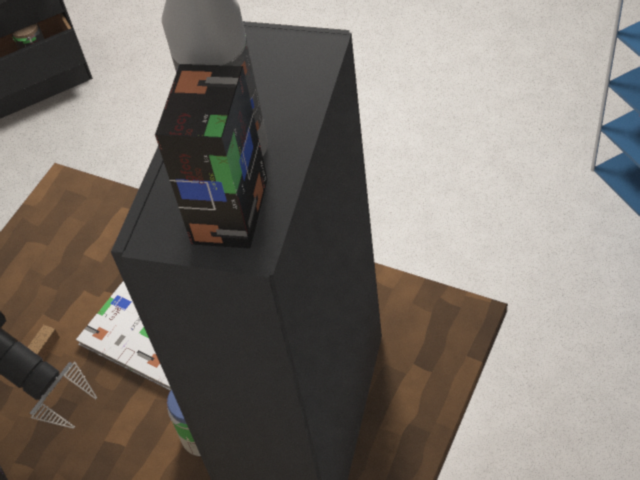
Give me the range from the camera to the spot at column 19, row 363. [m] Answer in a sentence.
The spot at column 19, row 363 sits about 1.59 meters away.
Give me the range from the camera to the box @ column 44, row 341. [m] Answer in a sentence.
The box @ column 44, row 341 sits about 1.78 meters away.
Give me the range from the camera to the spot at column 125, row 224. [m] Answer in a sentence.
The spot at column 125, row 224 sits about 1.07 meters away.
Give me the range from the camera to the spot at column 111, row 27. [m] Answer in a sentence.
The spot at column 111, row 27 sits about 3.46 meters away.
